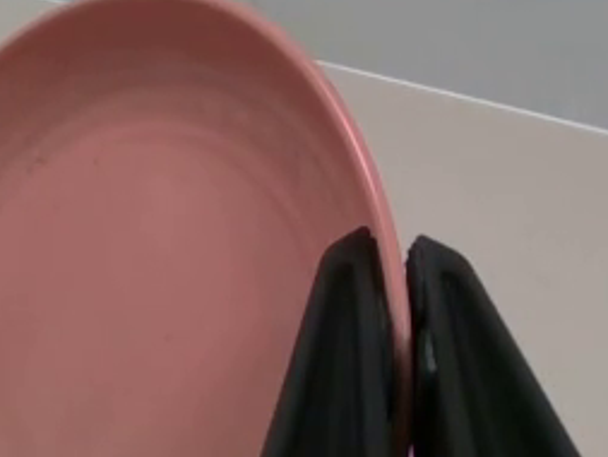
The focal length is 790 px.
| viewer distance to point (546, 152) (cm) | 67 |
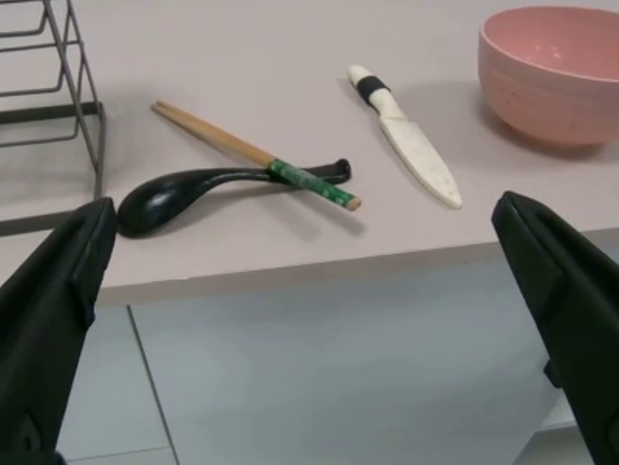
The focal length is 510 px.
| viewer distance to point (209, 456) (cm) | 46 |
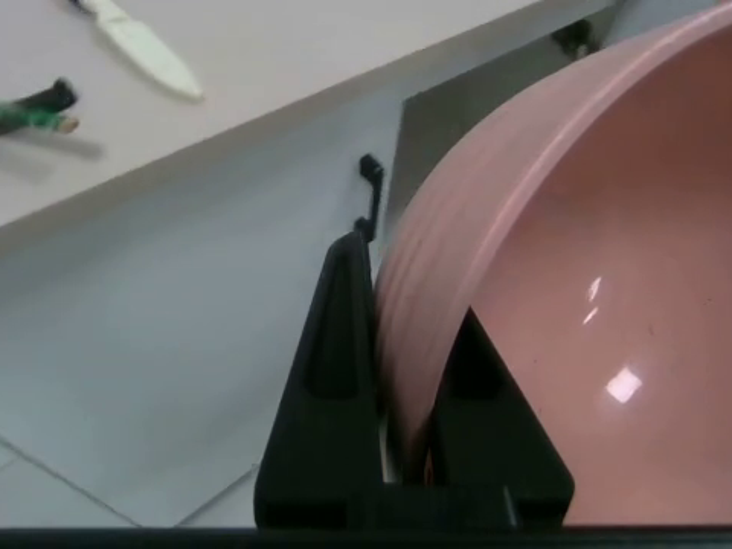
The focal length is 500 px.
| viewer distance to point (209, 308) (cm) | 43 |
